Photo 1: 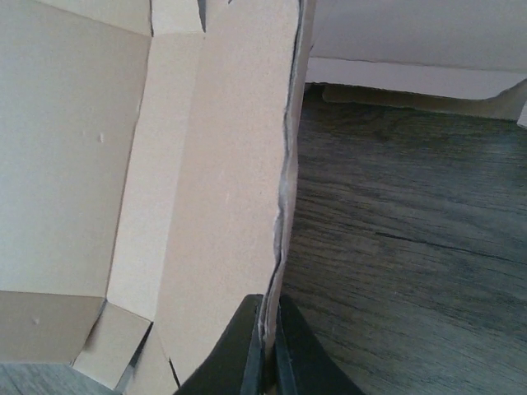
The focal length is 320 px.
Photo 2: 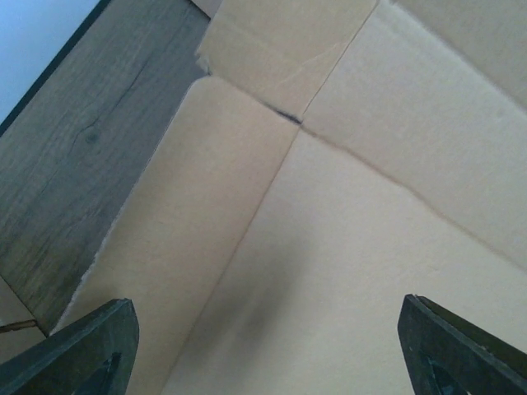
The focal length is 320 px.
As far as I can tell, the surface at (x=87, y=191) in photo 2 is 30.4 centimeters from the camera.
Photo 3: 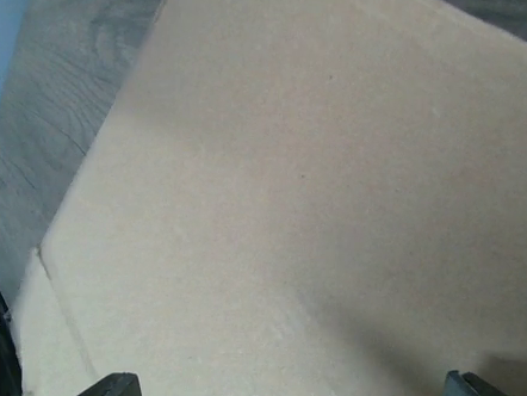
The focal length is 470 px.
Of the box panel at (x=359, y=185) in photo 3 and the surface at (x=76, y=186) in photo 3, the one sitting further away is the surface at (x=76, y=186) in photo 3.
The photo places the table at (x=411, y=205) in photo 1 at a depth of 22.0 centimeters.
